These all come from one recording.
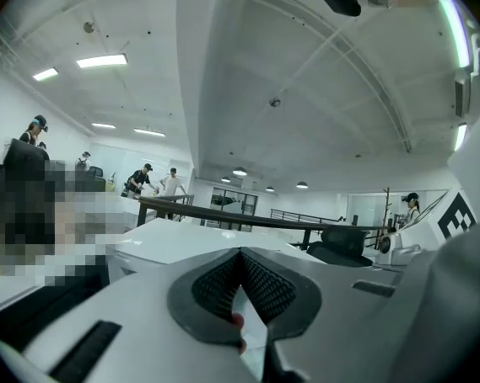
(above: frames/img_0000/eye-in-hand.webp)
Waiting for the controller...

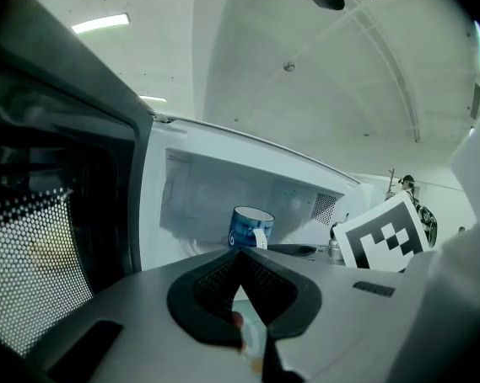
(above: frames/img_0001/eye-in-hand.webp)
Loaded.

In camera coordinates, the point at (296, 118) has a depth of 3.90 m.
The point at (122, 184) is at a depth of 0.08 m.
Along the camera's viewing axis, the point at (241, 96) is 3.34 m out.
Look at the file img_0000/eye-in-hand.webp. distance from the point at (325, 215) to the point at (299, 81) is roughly 5.70 m
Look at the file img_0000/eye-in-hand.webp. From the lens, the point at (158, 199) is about 0.83 m away.
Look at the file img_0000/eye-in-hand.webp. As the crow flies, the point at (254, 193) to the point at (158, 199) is 6.25 m.
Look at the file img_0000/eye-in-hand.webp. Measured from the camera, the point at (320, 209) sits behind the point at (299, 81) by 3.80 m.
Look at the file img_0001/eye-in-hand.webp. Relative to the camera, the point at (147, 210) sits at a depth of 0.12 m.
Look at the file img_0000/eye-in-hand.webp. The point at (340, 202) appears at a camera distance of 5.16 m.
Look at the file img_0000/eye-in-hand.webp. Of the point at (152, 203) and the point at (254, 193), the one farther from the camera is the point at (254, 193).
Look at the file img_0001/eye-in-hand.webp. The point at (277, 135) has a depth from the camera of 5.39 m.
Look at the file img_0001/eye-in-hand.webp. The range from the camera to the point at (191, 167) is 0.36 m.
